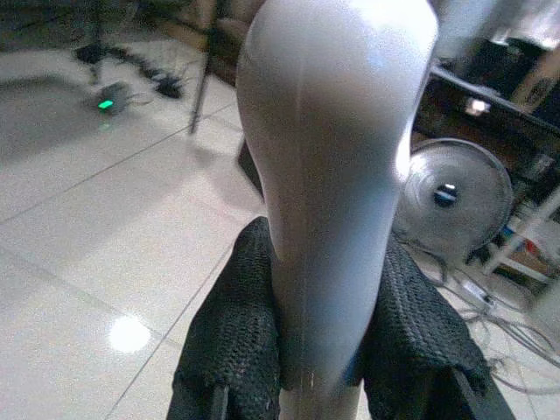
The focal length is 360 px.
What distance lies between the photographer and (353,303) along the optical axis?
60 mm

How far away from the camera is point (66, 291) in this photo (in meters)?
0.82

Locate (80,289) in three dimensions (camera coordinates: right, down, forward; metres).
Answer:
(-0.478, 0.182, 0.837)

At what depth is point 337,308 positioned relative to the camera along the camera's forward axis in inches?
2.35

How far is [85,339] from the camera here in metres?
0.76

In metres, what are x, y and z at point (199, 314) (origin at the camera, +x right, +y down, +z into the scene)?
(-0.018, 0.022, 0.076)

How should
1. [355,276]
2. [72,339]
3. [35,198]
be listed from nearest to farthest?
[355,276] → [72,339] → [35,198]

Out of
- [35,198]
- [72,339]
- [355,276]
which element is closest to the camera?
[355,276]

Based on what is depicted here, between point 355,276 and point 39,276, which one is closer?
point 355,276

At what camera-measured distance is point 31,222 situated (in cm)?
92.2

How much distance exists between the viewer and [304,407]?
76 millimetres

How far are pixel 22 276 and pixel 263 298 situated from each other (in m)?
0.96

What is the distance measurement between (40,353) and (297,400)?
0.84 meters

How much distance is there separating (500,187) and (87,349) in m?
1.31

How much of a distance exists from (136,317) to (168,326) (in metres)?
0.08

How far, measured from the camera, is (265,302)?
6.3 cm

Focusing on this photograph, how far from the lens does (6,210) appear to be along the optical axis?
36.37 inches

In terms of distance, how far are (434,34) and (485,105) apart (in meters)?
1.49

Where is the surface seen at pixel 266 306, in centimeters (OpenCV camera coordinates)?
(-0.3, 1.7, 6.2)

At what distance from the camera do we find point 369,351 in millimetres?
68

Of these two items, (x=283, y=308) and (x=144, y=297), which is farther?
(x=144, y=297)

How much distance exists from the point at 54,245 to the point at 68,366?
32.8cm

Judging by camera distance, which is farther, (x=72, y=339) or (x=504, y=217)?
(x=504, y=217)
